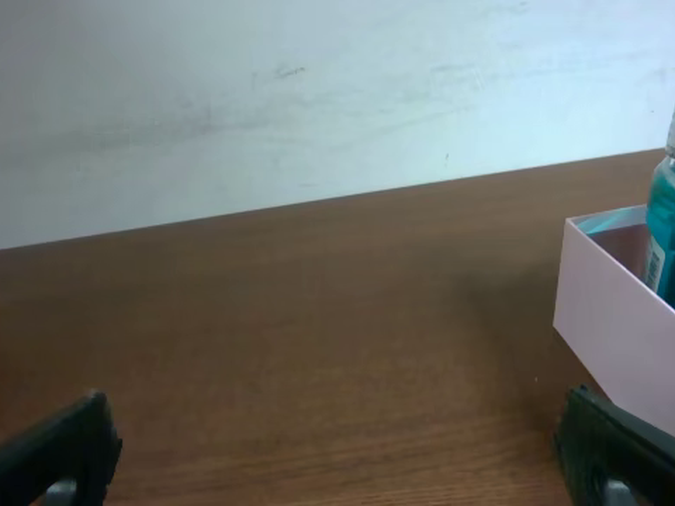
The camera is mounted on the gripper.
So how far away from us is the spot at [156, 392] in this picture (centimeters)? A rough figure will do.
36
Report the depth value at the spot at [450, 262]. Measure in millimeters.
452
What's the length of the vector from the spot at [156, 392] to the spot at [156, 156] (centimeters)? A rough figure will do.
35
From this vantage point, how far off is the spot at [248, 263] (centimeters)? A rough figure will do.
52
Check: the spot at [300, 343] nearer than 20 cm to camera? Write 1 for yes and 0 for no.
0
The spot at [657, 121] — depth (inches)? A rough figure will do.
23
